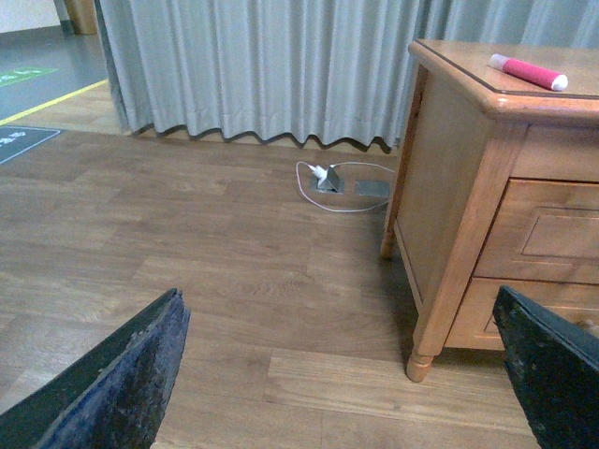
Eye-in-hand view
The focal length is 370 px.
Looking down from my wrist, is the pink marker off to my left?

No

tcp to the pink marker along the approach axis, how far
I need it in cm.

32.2cm

